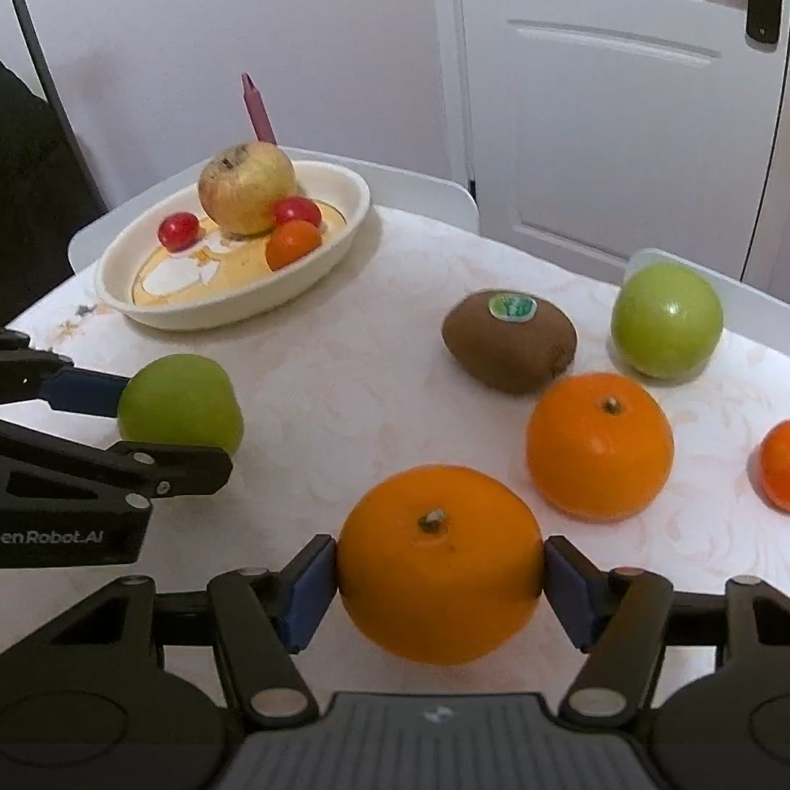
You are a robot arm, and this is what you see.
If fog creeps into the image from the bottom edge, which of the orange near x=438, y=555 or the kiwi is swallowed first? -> The orange.
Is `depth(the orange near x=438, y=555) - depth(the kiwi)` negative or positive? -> Negative.
